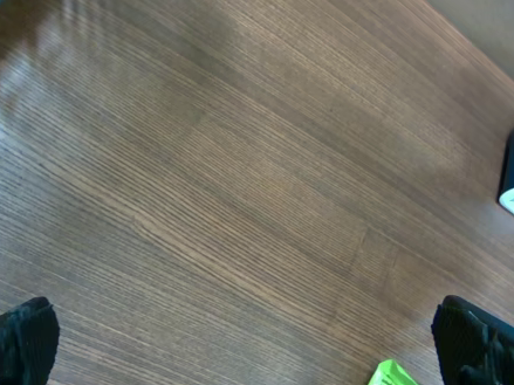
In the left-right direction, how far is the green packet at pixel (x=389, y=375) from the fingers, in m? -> Right by 0.102 metres.
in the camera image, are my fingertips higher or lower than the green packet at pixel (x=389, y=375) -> Higher.
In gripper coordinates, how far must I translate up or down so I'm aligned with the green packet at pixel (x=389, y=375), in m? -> Down by 0.170 metres.
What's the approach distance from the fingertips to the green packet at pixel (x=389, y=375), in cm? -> About 11.2 centimetres.
